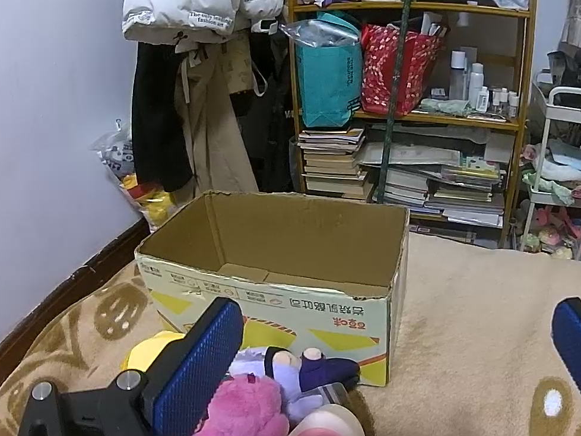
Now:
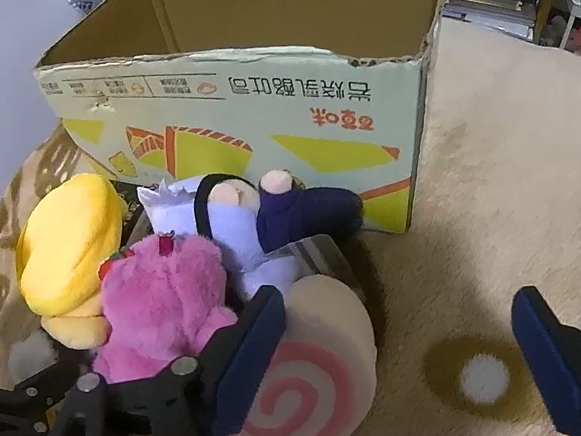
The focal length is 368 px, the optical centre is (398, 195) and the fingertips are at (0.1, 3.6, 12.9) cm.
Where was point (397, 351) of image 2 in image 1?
out of view
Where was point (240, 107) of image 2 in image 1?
[293, 313]
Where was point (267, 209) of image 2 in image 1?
[306, 368]
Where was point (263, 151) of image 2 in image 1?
[302, 336]
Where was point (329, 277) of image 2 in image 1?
[340, 405]
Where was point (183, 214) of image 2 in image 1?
[256, 366]
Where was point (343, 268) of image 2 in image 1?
[348, 403]
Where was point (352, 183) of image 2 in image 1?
[353, 356]
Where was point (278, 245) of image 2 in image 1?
[311, 387]
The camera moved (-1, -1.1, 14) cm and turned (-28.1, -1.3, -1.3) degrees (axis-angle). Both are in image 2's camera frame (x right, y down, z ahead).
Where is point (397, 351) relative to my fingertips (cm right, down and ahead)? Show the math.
In image 1: out of view, so can't triangulate
Depth by eye: about 17.3 cm
Right of the camera: about 0.0 cm
Down from the camera: about 7.9 cm
Offset = (right, down, depth) - fingertips = (0.0, 7.9, 17.3) - (0.1, 3.6, 12.9) = (-0.1, 4.3, 4.4) cm
Between the fingers? no
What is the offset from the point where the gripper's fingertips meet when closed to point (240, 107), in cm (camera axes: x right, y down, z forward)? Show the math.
In image 1: (293, 313)
Lens distortion: significant, but it mostly cancels in the depth
With the camera's turn undone = (293, 313) rotated by (28.1, 1.3, 1.3) degrees = (305, 126)
Disparity in x = 305 - 240 = 65 px
Pixels from centre = 305 - 398 = -93 px
Depth = (focal length * move right - pixels from centre * move ahead) / disparity = (368 * (-1) - (-93) * 14) / 65 = (-368 - (-1302)) / 65 = 934 / 65 = 14.4 cm
Right of the camera: about -6.7 cm
Down from the camera: about -3.7 cm
Offset = (right, down, depth) - fingertips = (-6.7, -3.7, 14.4) - (0.1, 3.6, 12.9) = (-6.8, -7.3, 1.5) cm
Between the fingers? no
